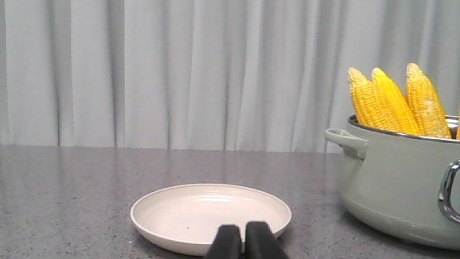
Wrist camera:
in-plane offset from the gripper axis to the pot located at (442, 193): 22 cm right, 14 cm down
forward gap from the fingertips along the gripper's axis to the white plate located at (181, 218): 35 cm
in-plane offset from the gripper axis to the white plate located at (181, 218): 7 cm left, 21 cm down
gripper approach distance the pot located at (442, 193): 29 cm
